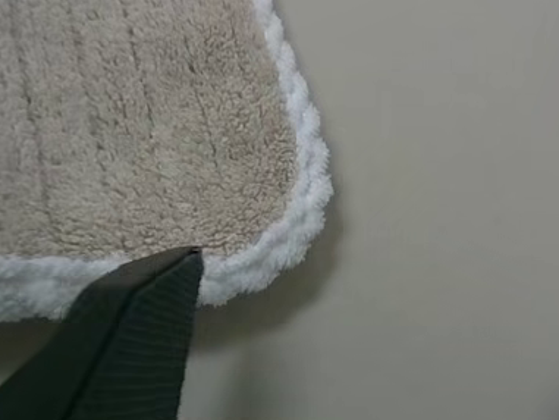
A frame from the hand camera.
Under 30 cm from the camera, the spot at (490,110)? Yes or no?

Yes

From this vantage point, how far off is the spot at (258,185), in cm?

Somewhere near 13.0 cm.

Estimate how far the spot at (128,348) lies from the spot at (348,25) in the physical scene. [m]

Approximately 0.120 m.

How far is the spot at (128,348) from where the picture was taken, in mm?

It's about 71 mm away.

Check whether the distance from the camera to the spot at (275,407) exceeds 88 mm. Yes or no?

Yes

